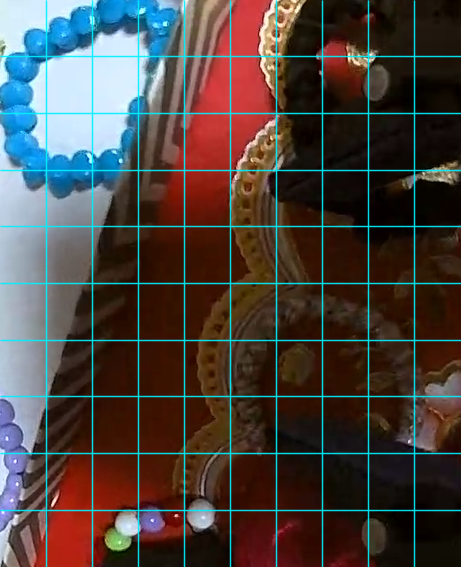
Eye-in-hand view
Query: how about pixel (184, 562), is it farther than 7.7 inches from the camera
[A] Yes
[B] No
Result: [B]
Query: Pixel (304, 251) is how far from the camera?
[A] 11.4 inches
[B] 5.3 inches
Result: [B]
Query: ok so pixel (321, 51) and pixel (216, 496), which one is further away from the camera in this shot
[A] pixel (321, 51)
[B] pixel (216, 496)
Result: [B]
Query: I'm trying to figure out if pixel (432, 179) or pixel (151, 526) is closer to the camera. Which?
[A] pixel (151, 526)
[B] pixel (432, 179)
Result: [B]
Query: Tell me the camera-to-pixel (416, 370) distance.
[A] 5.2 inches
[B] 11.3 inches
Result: [A]
